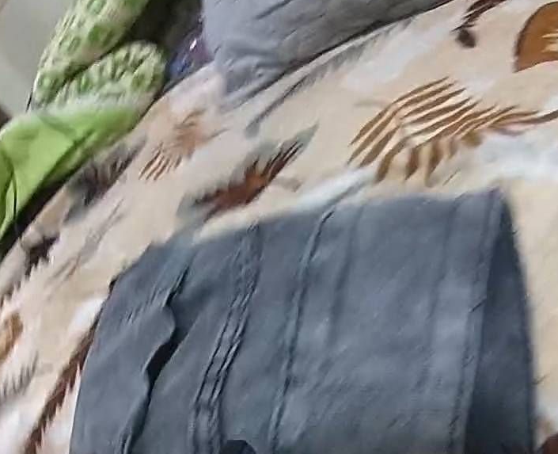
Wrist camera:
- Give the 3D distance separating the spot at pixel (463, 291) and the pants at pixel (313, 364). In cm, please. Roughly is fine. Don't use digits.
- Six centimetres.
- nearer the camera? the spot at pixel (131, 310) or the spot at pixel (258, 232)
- The spot at pixel (258, 232).
